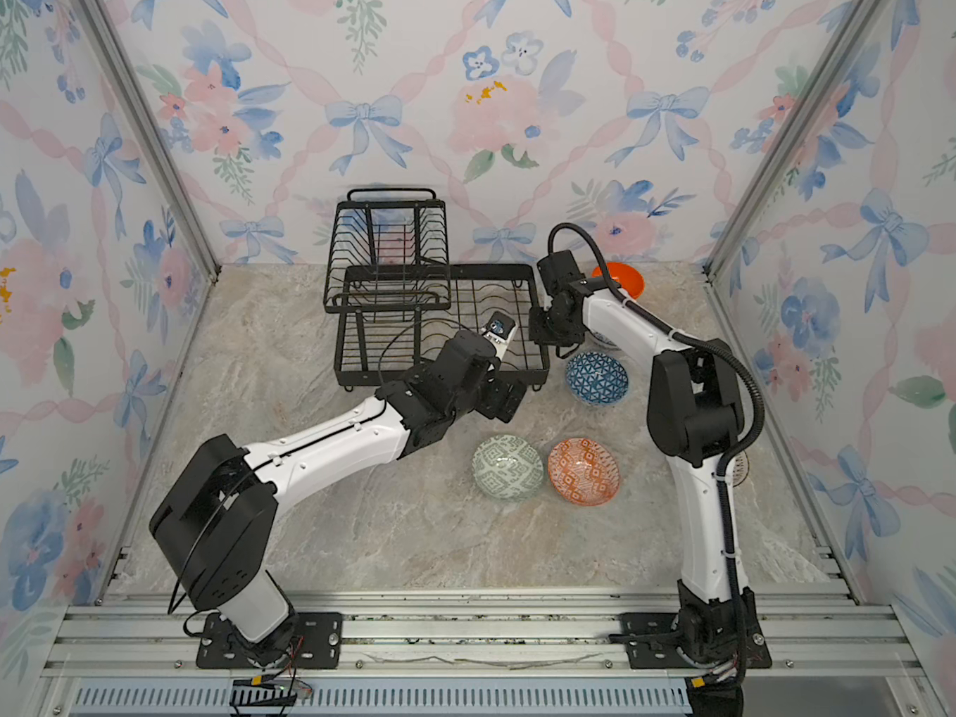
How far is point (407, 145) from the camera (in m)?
1.026
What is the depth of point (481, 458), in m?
0.900
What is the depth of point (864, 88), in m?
0.834
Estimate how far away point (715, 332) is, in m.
1.113
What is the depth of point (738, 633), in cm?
65.4
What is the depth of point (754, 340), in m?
1.120
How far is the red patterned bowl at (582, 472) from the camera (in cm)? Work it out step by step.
True size ≈ 10.8 cm
Opposite edges: (559, 494), (604, 449)
Apparent size = √((604 - 559)² + (494 - 449)²) = 64 px
Focal length ≈ 530 px
Distance from the camera = focal length · true size / apparent size = 530 · 10.8 / 64 = 89.4 cm
